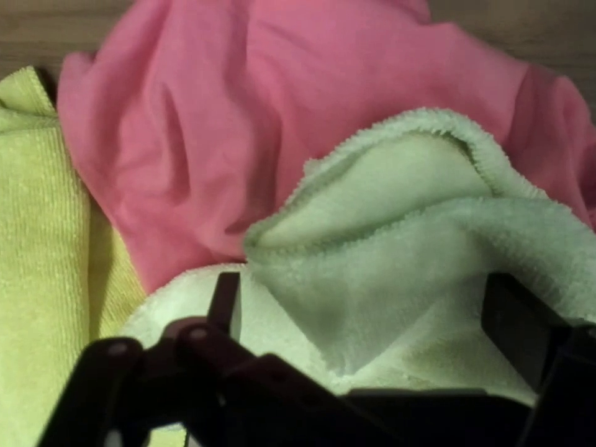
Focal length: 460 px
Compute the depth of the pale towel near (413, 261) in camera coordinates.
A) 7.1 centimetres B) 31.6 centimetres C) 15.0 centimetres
C)
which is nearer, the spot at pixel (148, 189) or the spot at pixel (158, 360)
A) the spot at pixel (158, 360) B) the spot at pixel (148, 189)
A)
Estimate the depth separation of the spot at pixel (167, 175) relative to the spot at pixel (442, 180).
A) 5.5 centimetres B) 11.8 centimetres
A)
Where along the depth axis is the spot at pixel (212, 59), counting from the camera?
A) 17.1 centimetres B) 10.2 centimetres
A)
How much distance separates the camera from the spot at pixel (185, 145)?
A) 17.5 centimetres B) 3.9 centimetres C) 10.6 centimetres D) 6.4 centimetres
A)
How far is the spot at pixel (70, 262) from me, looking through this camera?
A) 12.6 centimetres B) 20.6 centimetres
B)
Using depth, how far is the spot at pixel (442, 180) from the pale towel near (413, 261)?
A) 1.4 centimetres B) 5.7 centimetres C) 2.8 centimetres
C)
